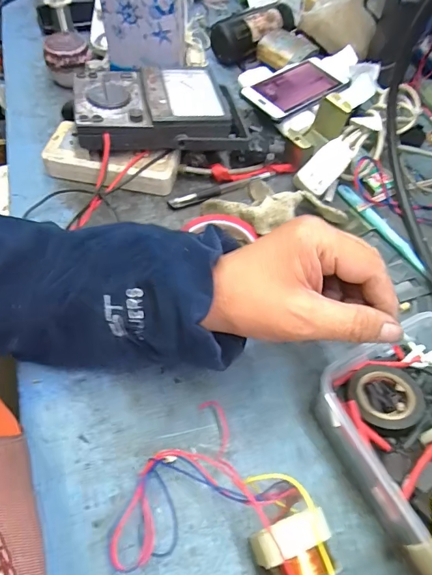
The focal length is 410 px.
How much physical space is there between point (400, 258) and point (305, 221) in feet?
0.804

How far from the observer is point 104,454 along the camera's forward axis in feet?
1.072

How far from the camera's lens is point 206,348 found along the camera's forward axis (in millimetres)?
261

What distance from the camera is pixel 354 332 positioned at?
0.818 ft

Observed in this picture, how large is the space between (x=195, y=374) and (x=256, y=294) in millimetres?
139

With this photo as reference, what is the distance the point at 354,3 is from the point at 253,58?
162 mm

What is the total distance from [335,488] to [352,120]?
39.0 centimetres

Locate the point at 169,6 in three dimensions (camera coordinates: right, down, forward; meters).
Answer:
(-0.052, -0.319, 0.461)

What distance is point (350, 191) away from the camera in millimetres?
488

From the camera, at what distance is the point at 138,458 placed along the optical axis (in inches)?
12.81

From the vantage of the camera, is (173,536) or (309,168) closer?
(173,536)

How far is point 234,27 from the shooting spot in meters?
0.613

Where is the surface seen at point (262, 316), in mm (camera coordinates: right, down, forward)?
(29, 18, 253)

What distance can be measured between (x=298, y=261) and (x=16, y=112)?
20.52 inches

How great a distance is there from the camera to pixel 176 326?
0.256m

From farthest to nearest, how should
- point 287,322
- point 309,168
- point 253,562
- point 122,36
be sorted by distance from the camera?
point 122,36 → point 309,168 → point 253,562 → point 287,322

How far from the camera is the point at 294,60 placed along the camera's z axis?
0.601 meters

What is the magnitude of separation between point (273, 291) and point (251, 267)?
22mm

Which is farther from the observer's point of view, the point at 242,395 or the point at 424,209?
the point at 424,209

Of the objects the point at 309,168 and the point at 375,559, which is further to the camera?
the point at 309,168

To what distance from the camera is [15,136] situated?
540mm

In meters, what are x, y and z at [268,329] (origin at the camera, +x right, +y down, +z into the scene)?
(0.033, 0.026, 0.255)

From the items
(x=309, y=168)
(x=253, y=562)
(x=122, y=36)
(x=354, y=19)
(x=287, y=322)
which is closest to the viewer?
(x=287, y=322)
